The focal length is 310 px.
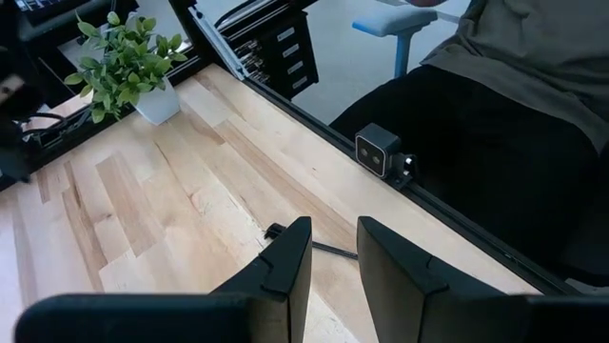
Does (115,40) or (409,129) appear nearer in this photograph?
(115,40)

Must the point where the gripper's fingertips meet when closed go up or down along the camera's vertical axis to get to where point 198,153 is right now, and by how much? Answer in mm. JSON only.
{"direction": "up", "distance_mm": 49}

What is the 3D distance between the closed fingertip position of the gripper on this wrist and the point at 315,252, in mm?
221

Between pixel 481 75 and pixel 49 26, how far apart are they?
1.029 m

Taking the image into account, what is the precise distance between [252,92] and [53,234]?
1.147 feet

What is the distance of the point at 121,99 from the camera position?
0.425 meters

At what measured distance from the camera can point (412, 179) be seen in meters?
0.339

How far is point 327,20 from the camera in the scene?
217.9 cm

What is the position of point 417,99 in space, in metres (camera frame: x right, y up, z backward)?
(0.225, 0.153, -0.628)

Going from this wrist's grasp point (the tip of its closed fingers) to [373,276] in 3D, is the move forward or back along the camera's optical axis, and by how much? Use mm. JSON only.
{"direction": "back", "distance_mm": 23}

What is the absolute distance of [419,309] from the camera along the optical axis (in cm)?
6.2

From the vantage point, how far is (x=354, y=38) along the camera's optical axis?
197.2 cm

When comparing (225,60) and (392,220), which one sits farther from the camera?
(225,60)

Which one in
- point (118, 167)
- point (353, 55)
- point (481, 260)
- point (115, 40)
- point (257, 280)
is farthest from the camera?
point (353, 55)

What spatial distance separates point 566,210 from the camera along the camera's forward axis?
0.482 metres

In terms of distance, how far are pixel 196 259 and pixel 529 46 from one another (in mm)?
644

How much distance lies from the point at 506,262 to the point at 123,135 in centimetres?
57.0

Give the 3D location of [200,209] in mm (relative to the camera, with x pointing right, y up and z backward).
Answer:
(-135, -44, -389)

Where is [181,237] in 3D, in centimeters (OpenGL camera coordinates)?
(-15.1, -7.6, -36.8)

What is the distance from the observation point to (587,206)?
504mm

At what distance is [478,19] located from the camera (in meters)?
0.621

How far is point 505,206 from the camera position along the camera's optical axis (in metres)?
0.478

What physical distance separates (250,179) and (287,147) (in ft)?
0.222

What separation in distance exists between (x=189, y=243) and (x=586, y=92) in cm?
67.2

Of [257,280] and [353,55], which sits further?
[353,55]

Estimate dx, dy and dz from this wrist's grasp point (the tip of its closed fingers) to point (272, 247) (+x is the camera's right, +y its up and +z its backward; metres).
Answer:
(-0.019, 0.000, 0.030)

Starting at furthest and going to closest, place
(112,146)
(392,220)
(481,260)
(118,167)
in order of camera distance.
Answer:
(112,146)
(118,167)
(392,220)
(481,260)
